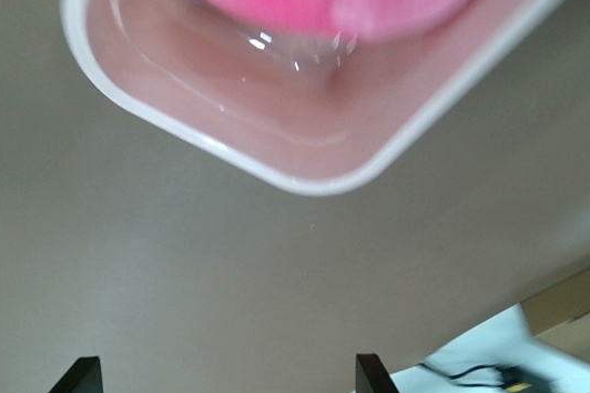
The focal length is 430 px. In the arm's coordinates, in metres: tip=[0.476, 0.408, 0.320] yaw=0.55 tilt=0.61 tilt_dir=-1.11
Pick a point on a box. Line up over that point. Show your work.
Box: pixel (234, 149)
Where the gripper would land: (261, 45)
Error right in the image ≈ -0.016 m
Error up in the image ≈ -0.026 m
Image right, in the arm's axes = (cos(yaw), sin(yaw)) = (cos(0.55), sin(0.55)) = (0.853, 0.523)
Image up, in the arm's axes = (-sin(yaw), cos(yaw)) = (-0.523, 0.853)
Move = error right × image right + error up × image up = -0.016 × (0.853, 0.523) + (-0.026) × (-0.523, 0.853) = (0.000, -0.031) m
Target = tip + move = (0.476, 0.408) + (0.000, -0.031) = (0.476, 0.377) m
Length of the move = √(0.000² + (-0.031)²) = 0.031 m
Lined up already (within 0.02 m)? 0.031 ≥ 0.02, so no
